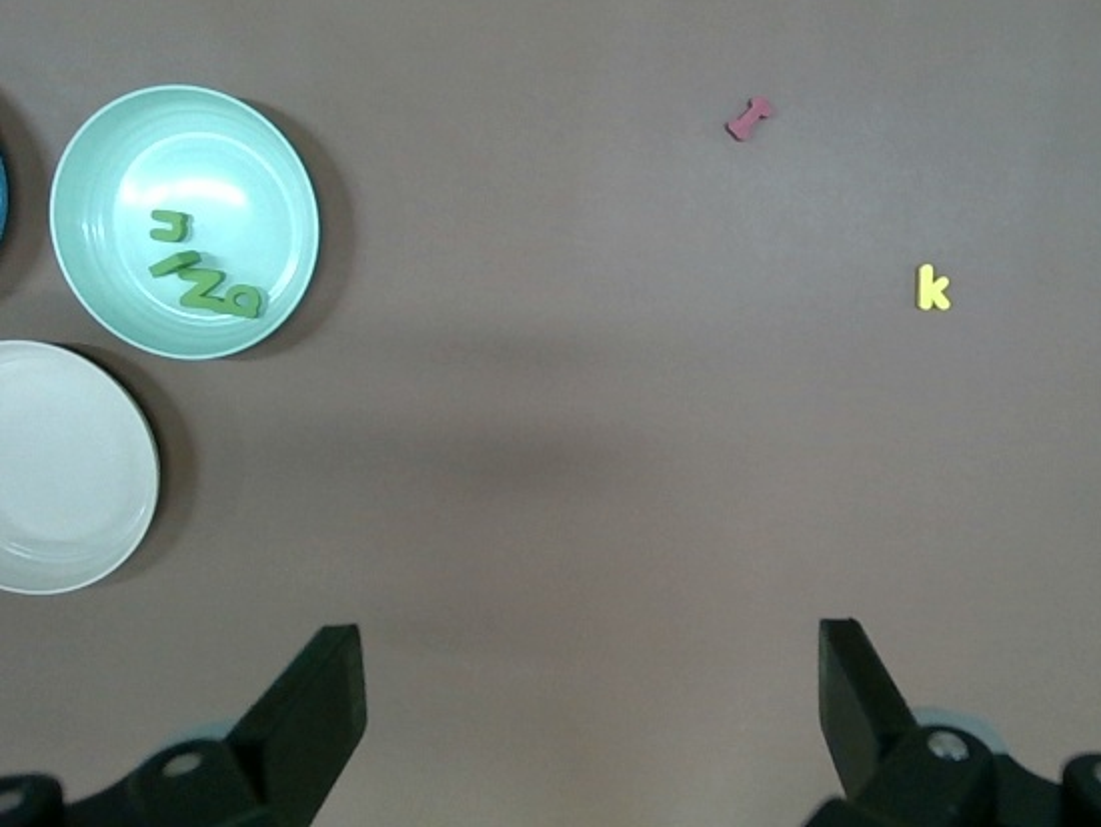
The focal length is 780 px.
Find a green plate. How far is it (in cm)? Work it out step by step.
Location: (189, 151)
Endpoints: (86, 123), (283, 320)
Span in pixels = sqrt((283 - 86)**2 + (320 - 123)**2) = 279 px
Real span ~ 19.7 cm
Distance from the camera = focal length * real span / span in pixels = 780 * 19.7 / 279 = 55.1 cm
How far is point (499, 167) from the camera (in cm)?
57.7
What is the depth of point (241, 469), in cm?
61.0
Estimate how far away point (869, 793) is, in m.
0.093
